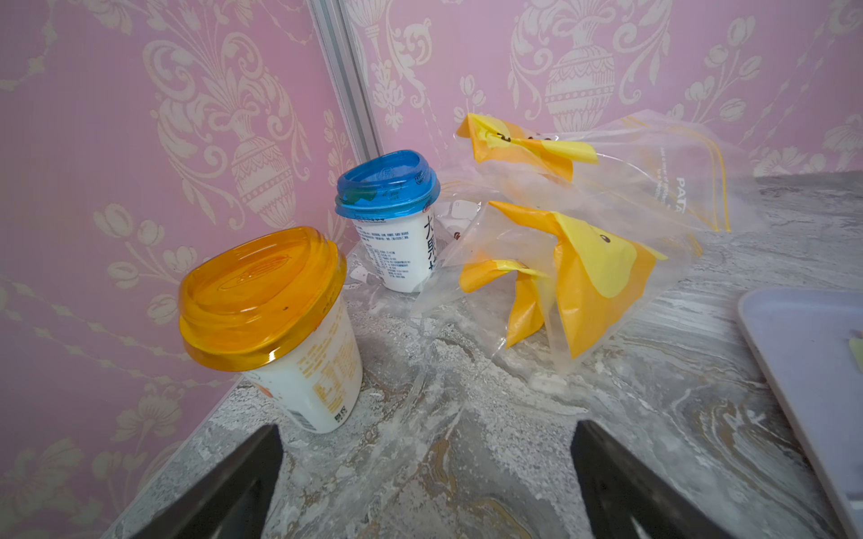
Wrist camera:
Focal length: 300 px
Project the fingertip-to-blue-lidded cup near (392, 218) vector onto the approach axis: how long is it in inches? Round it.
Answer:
7
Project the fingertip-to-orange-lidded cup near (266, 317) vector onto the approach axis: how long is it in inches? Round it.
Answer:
2
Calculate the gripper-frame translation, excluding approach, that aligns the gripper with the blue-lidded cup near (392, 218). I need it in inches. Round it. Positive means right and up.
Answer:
[-1, 0]
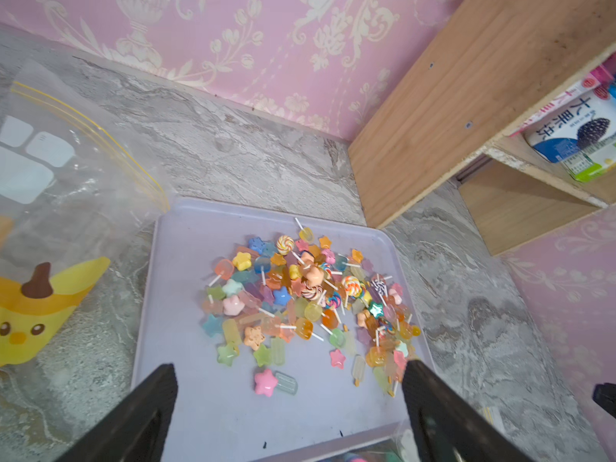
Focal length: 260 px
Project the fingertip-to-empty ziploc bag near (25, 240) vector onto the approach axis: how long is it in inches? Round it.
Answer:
4
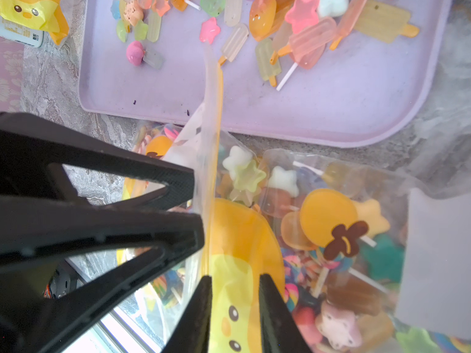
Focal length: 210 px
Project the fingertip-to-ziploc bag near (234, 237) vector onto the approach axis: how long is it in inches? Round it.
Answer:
1
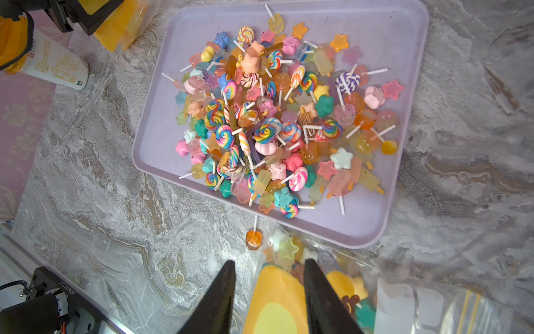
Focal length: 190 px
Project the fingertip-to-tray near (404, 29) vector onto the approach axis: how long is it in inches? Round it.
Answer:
8
